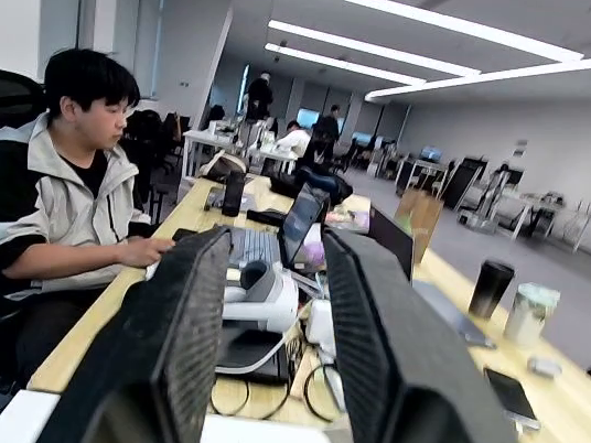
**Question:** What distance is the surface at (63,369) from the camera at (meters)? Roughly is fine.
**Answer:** 0.50

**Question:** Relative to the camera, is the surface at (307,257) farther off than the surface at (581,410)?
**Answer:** Yes

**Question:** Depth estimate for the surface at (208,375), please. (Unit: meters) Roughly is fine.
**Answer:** 0.07

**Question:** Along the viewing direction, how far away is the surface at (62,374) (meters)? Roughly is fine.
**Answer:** 0.49

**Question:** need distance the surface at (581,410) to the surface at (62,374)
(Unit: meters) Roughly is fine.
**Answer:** 1.00

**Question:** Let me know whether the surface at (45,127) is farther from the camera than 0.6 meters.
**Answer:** Yes

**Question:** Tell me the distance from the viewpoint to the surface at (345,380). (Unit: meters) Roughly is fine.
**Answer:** 0.07

